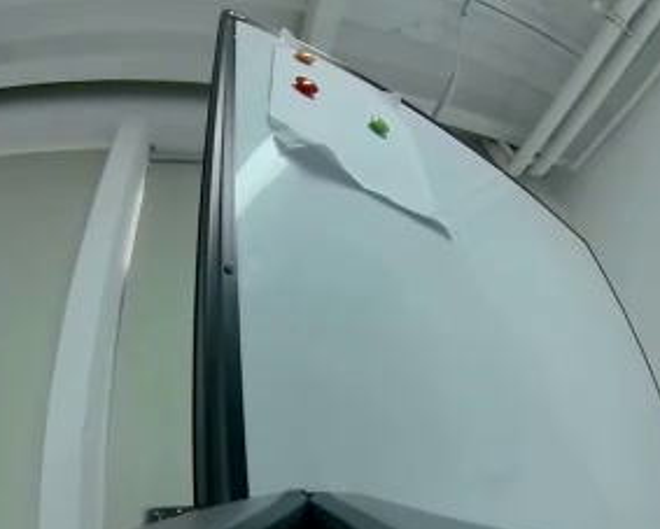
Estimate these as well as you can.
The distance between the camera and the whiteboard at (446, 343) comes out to 10.3 in.
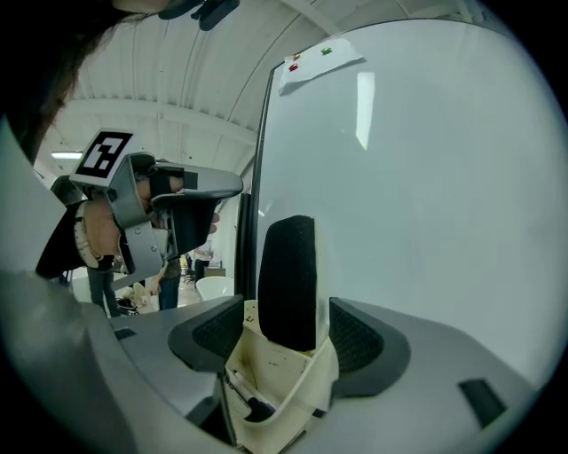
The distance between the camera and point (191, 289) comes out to 136.2 in.
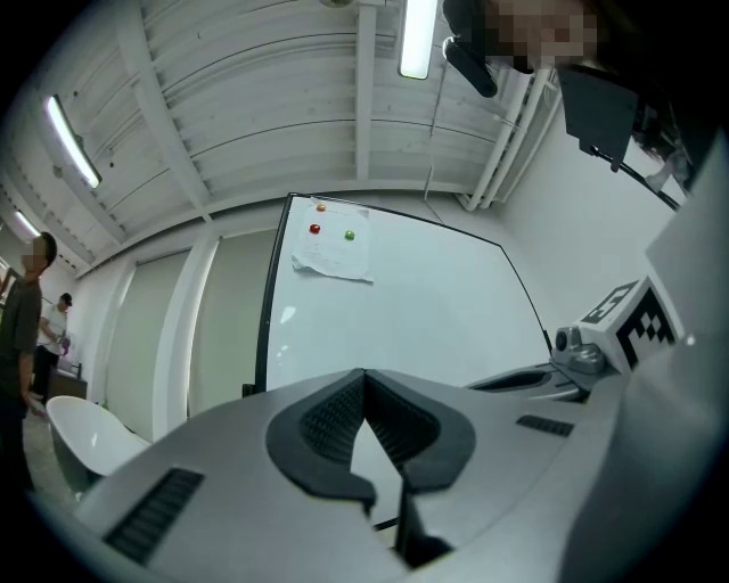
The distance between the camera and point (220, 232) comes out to 59.9 in.
